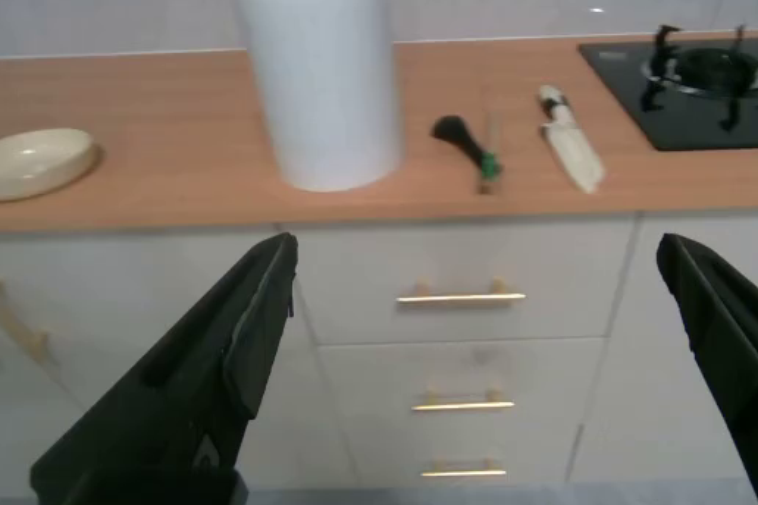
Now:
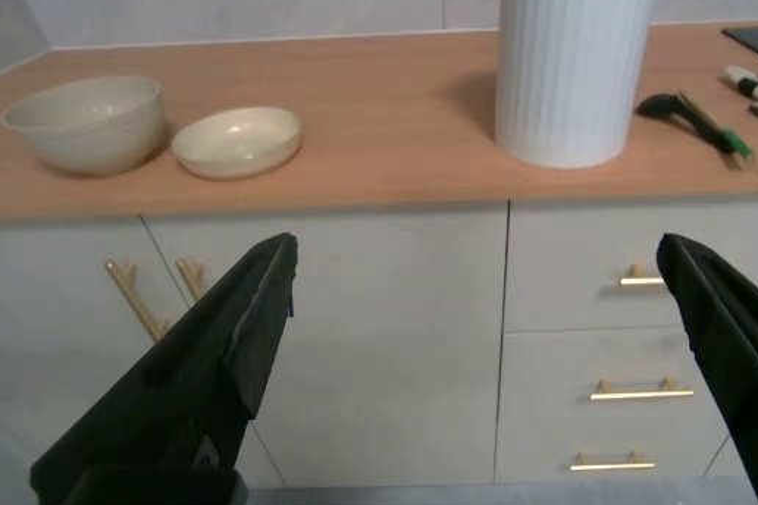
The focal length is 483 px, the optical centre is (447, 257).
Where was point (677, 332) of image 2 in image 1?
[486, 346]
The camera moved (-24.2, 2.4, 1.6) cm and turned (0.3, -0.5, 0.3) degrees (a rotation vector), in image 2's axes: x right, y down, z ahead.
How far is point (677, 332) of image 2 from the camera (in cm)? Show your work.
Match in image 1: (486, 346)
Lens distortion: small
Without the rotation = (486, 346) rotated by (-0.3, 0.5, -0.3) degrees = (491, 348)
Parallax in x = 491 - 677 = -186 px
Pixels from centre = 491 - 447 = 44 px
Depth = (focal length · move right - pixels from centre · move ahead) / parallax = (483 · (-24.2) - 44 · 1.6) / (-186) = (-11688.6 - 70.4) / (-186) = -11759 / (-186) = 63.2 cm
